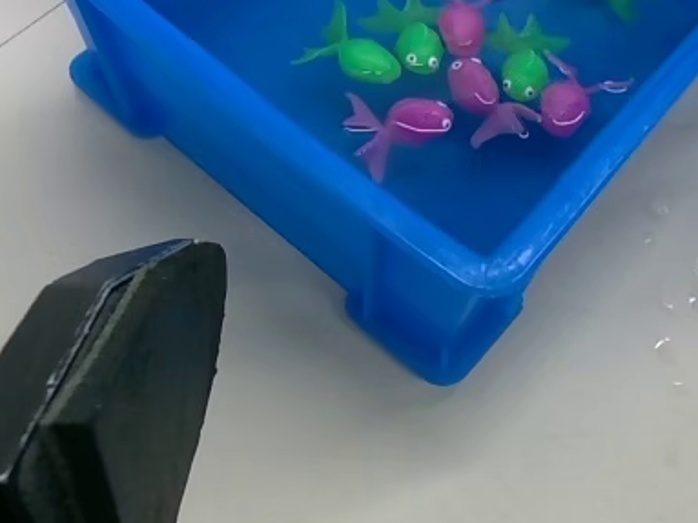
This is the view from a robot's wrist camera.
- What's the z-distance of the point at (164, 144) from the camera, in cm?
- The depth is 29.0 centimetres.
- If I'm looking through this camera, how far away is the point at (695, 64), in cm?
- About 20.9 centimetres.
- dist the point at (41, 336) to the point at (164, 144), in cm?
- It's about 23.2 centimetres.
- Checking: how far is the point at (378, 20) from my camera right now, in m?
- Roughly 0.288 metres.
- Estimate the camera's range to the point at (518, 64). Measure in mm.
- Estimated at 268 millimetres.
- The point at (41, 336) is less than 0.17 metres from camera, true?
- Yes
